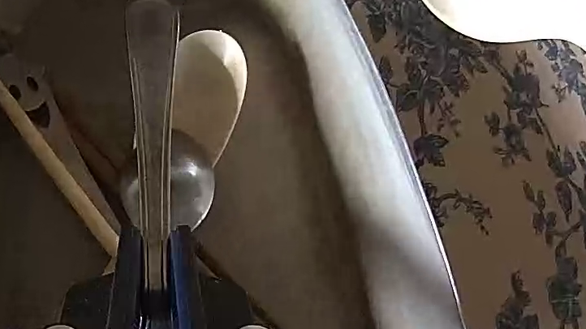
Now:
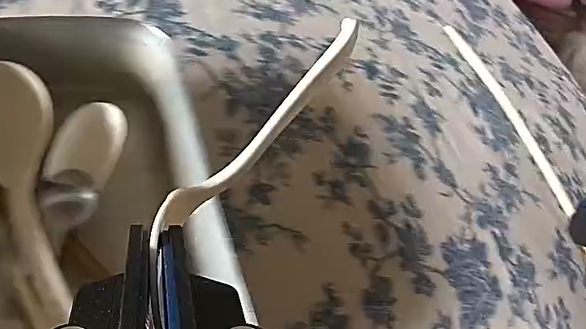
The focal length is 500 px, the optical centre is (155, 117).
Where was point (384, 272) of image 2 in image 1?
[569, 251]
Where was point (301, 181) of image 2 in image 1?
[474, 128]
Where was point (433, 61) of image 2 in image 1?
out of view
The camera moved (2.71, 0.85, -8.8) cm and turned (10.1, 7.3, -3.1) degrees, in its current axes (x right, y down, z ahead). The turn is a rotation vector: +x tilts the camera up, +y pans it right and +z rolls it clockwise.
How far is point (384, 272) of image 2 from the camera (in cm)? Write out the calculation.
Match in image 1: (569, 251)
Lens distortion: too large to triangulate
Depth by eye ≈ 25.4 cm
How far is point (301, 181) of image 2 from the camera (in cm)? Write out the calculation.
Match in image 1: (474, 128)
Lens distortion: too large to triangulate
Depth by eye ≈ 28.8 cm
